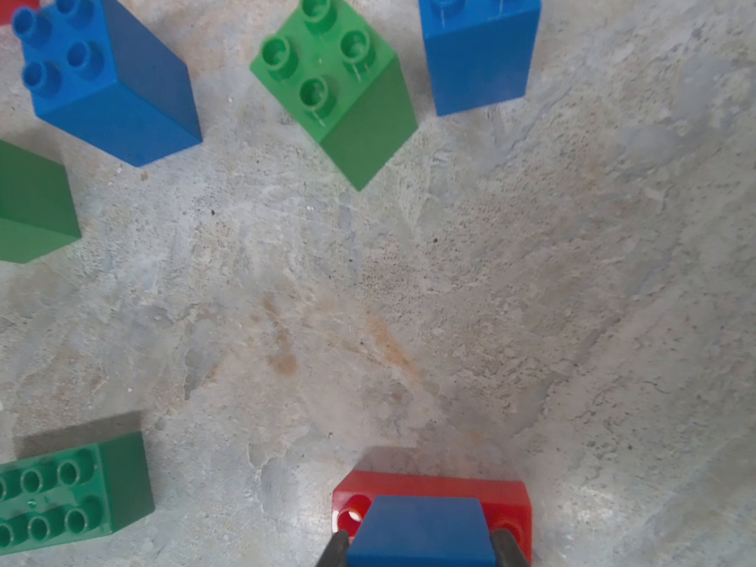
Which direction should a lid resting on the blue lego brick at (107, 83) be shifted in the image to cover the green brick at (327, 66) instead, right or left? Right.
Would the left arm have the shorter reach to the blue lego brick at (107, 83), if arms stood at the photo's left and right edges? Yes.
